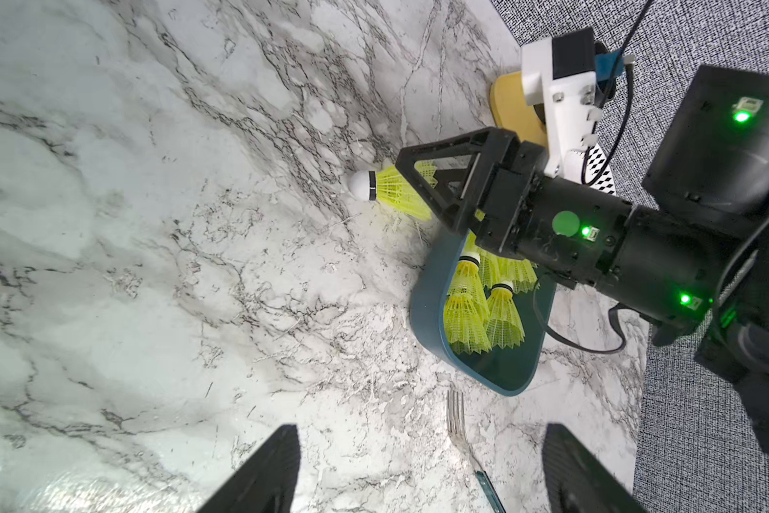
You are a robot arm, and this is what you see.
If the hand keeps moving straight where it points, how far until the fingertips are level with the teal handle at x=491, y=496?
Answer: 0.17 metres
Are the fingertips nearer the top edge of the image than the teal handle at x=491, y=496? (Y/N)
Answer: Y
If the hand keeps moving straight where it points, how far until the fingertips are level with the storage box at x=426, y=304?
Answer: 0.20 metres
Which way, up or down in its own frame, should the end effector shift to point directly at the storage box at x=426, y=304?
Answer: down
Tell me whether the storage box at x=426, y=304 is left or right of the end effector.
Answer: right
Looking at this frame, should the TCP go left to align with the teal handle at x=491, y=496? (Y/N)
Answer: N
